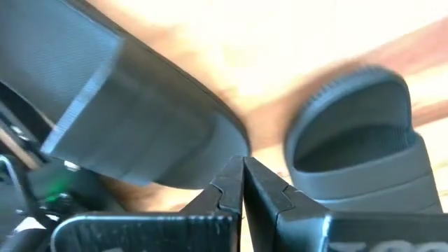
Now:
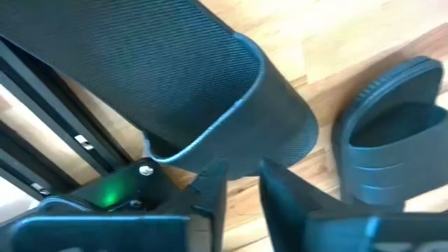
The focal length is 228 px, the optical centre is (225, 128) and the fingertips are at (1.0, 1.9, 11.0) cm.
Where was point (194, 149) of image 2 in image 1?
[65, 135]
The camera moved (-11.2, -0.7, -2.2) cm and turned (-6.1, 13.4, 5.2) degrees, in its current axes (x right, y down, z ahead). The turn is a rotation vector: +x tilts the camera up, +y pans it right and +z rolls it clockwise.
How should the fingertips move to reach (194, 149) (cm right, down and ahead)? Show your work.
In image 1: (65, 135)
Lens distortion: small
With the camera's turn undone = (65, 135) rotated by (6.1, -13.4, -5.2) degrees = (-31, 130)
Shift in x = -31 - 194 = -225 px
Pixels from centre = -31 - 225 = -256 px
Depth = (focal length * move right - pixels from centre * move ahead) / shift = (228 * (-11.2) - (-256) * (-2.2)) / (-225) = (-2553.6 - 563.2) / (-225) = -3116.8 / (-225) = 13.9 cm
Right of the camera = (x - centre x) * depth / focal length = (194 - 225) * 13.9 / 228 = -1.9 cm
Down from the camera = (y - centre y) * depth / focal length = (149 - 128) * 13.9 / 228 = 1.3 cm
Offset = (right, down, depth) - fingertips = (-1.9, 1.3, 13.9) - (1.0, 1.9, 11.0) = (-2.9, -0.6, 2.9) cm
Would the fingertips close on that exact spot? no
